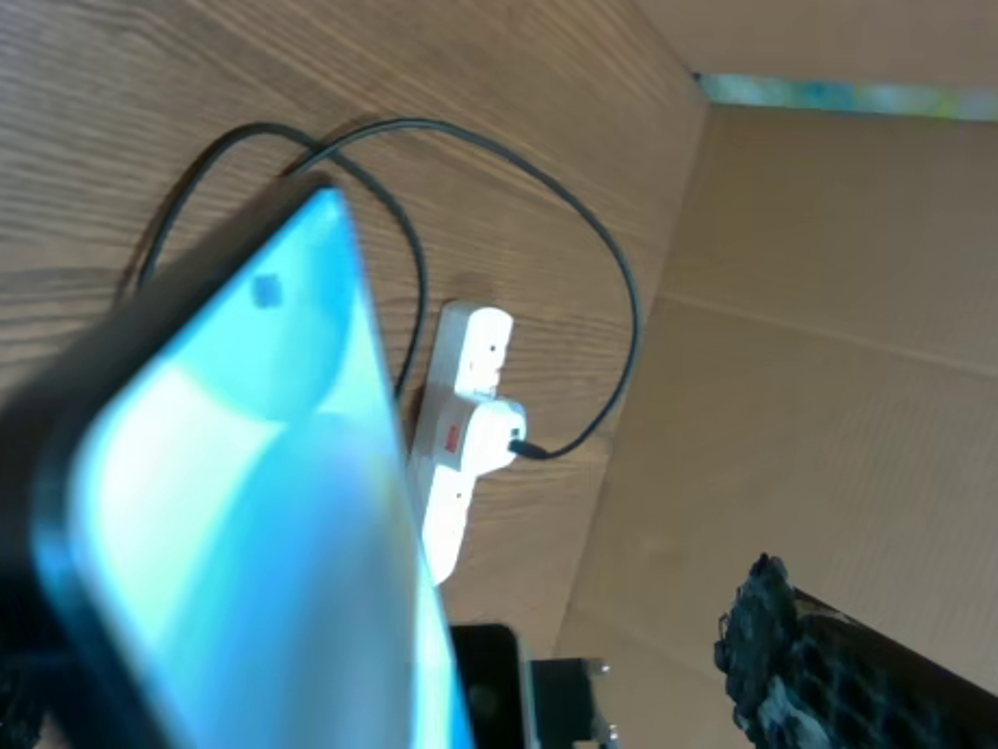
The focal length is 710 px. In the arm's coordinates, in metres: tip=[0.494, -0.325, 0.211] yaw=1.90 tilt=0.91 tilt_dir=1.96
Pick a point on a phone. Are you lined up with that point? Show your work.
Phone: pixel (200, 568)
Spot straight below the gripper: (380, 598)
Gap right in the picture ≈ -0.034 m
Gap up in the picture ≈ 0.033 m
Picture right, in the arm's axes = (cos(yaw), sin(yaw)) = (cos(1.90), sin(1.90)) = (-0.323, 0.946)
Picture up, in the arm's axes = (-sin(yaw), cos(yaw)) = (-0.946, -0.323)
Move = gap right × picture right + gap up × picture up = -0.034 × (-0.323, 0.946) + 0.033 × (-0.946, -0.323) = (-0.020, -0.043) m
New position = tip + move = (0.494, -0.325) + (-0.020, -0.043) = (0.474, -0.368) m
Distance to move = √((-0.020)² + (-0.043)²) = 0.047 m
Lined up (within 0.02 m)? 0.047 ≥ 0.02, so no
